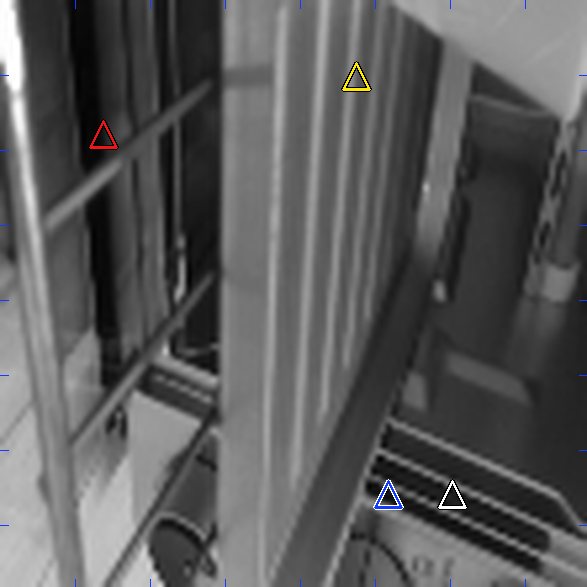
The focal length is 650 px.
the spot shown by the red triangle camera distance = 22.7 cm
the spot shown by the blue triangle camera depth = 24.5 cm
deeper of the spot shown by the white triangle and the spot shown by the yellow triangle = the spot shown by the white triangle
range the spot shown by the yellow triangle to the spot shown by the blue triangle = 12.8 cm
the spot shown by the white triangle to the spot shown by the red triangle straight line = 15.7 cm
